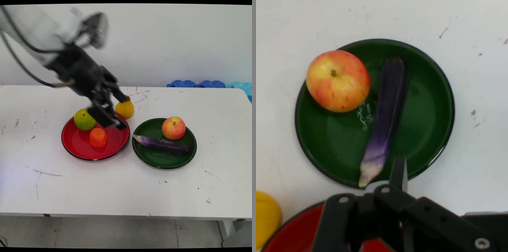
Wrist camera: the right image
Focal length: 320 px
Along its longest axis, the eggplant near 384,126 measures 18.1 cm.
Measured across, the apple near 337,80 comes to 8.1 cm.
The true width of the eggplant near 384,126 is 3.4 cm.
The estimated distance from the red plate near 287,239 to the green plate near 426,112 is 24.1 cm.
